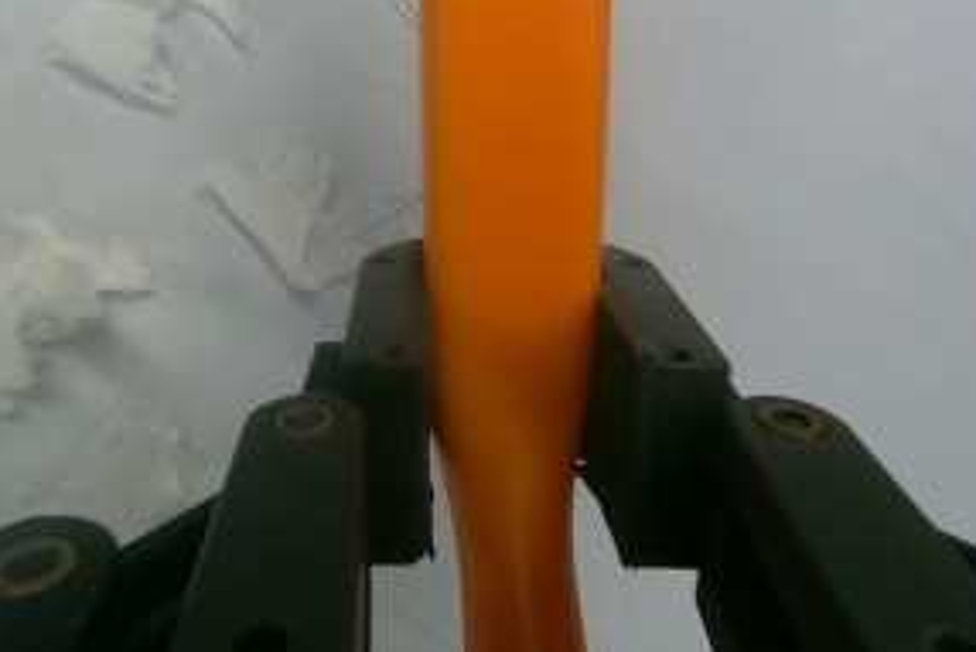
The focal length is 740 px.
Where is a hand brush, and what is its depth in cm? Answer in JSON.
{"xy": [517, 110], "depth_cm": 8.2}
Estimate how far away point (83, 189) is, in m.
0.197
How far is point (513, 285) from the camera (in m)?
0.086
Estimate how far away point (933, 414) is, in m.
0.205
